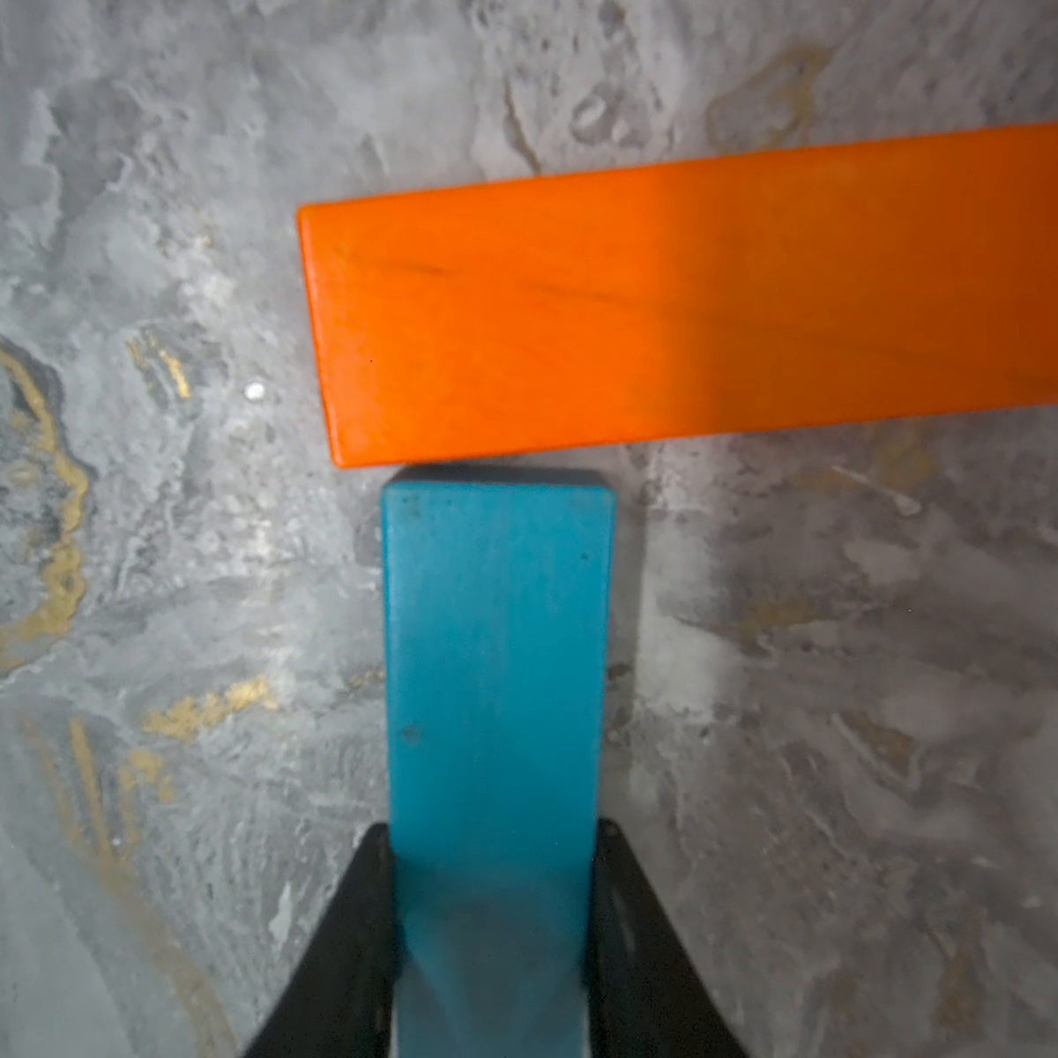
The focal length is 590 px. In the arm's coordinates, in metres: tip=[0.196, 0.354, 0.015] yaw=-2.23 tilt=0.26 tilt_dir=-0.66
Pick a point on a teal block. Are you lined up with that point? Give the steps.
Teal block: at (495, 641)
Spot straight below the gripper: (499, 859)
Error right in the image ≈ -0.001 m
Error up in the image ≈ 0.039 m
Image right, in the arm's axes = (cos(yaw), sin(yaw)) = (cos(-2.23), sin(-2.23)) = (-0.612, -0.790)
Image up, in the arm's axes = (-sin(yaw), cos(yaw)) = (0.790, -0.612)
Move = error right × image right + error up × image up = -0.001 × (-0.612, -0.790) + 0.039 × (0.790, -0.612) = (0.031, -0.023) m
Target = tip + move = (0.196, 0.354) + (0.031, -0.023) = (0.227, 0.331) m
Distance to move = √(0.031² + (-0.023)²) = 0.039 m
Lined up (within 0.02 m)? 0.039 ≥ 0.02, so no
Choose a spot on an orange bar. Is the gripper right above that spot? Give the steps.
Orange bar: at (689, 284)
Spot straight below the gripper: (499, 859)
Error right in the image ≈ 0.022 m
Error up in the image ≈ 0.080 m
Image right, in the arm's axes = (cos(yaw), sin(yaw)) = (cos(-2.23), sin(-2.23)) = (-0.612, -0.790)
Image up, in the arm's axes = (-sin(yaw), cos(yaw)) = (0.790, -0.612)
Move = error right × image right + error up × image up = 0.022 × (-0.612, -0.790) + 0.080 × (0.790, -0.612) = (0.050, -0.066) m
Target = tip + move = (0.196, 0.354) + (0.050, -0.066) = (0.246, 0.288) m
Distance to move = √(0.050² + (-0.066)²) = 0.083 m
Lined up (within 0.02 m)? 0.083 ≥ 0.02, so no
